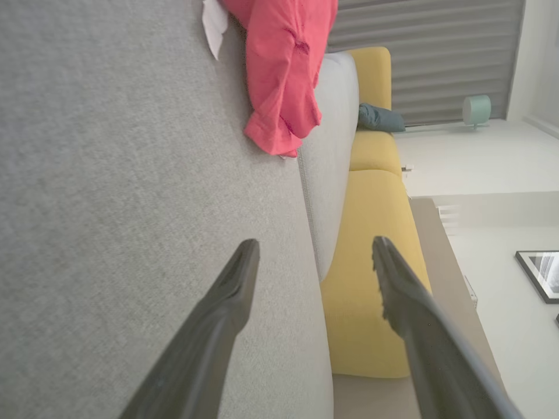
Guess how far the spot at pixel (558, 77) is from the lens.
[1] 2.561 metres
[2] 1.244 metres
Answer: 1
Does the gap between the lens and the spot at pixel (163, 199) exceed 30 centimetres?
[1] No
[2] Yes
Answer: 1
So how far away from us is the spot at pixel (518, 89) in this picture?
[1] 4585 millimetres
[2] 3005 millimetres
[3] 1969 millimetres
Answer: 2
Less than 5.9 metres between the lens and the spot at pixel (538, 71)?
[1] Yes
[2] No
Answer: 1
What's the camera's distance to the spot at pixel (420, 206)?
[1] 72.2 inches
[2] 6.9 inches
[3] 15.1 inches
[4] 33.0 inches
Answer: 1
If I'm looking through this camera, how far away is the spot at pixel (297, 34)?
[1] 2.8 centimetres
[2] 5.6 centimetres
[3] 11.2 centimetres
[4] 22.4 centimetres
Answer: 4
